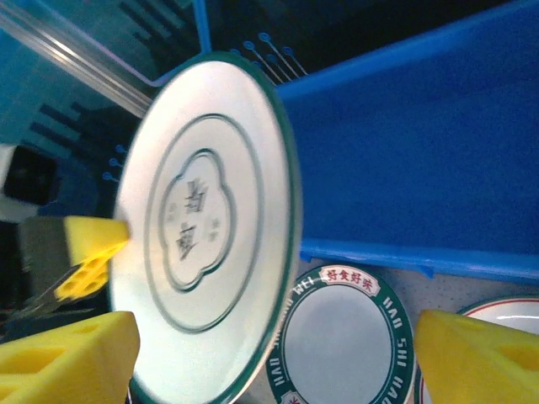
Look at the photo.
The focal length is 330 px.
What's the distance between the gripper's fingertips and the green-rimmed plate at (343, 347)?
Estimated at 11.7in.
is the white plate at (517, 313) more right than the gripper fingers
yep
fingertips to the white plate at (517, 313), forward component along the approach axis only?
5.2in in the pointing direction.
